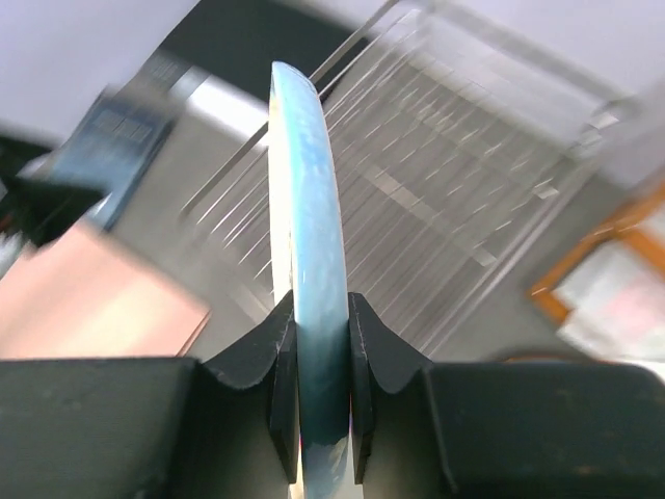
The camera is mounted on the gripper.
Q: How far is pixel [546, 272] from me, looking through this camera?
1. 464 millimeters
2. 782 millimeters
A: 1.
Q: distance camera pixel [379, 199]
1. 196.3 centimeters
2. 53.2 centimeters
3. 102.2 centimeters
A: 2.
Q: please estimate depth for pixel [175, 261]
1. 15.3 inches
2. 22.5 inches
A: 2.
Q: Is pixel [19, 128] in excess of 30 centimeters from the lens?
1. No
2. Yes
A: 2.
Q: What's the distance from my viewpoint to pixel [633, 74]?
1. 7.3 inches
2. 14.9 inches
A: 2.
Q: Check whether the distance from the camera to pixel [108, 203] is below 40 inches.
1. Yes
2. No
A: 1.
